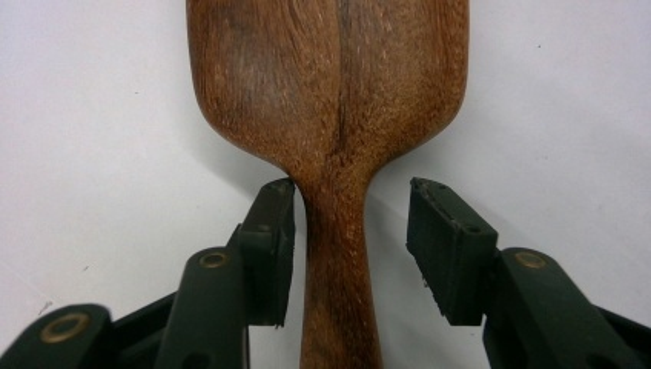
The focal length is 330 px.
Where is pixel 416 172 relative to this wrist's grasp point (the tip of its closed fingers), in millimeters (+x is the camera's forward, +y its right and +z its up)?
(12, 25, 11)

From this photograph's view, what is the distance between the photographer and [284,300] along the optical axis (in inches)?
3.04

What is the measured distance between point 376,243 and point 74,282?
111 mm

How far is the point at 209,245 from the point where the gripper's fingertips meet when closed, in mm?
54

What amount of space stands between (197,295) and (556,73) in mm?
146

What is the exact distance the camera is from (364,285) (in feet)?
0.268

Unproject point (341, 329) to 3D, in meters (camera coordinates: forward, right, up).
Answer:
(0.081, 0.004, -0.035)

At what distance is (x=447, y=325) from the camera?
0.117m

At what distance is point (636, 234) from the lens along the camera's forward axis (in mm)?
120

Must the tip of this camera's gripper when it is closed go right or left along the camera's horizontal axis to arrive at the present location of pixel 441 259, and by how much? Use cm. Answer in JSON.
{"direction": "right", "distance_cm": 1.8}

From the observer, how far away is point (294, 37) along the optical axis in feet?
0.247

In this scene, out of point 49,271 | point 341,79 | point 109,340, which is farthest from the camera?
point 49,271

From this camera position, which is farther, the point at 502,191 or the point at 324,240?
the point at 502,191

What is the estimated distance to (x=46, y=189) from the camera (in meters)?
0.126

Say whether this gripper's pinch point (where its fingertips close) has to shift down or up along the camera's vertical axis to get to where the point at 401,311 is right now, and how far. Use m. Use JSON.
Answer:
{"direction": "down", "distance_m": 0.039}

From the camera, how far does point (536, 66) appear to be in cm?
12.9

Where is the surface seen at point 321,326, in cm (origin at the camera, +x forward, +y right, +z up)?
(8.2, -0.1, -3.5)

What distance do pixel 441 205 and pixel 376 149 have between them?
2.0 cm

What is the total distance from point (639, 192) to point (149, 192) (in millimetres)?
181

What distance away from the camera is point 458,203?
0.265ft

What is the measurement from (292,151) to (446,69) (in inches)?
1.88

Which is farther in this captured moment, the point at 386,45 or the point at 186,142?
the point at 186,142

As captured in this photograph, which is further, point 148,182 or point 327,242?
point 148,182

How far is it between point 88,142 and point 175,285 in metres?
0.065

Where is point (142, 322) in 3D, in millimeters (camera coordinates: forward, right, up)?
(59, -33, -25)

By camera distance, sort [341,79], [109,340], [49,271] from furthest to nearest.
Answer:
[49,271], [341,79], [109,340]

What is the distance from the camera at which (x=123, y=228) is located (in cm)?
12.3
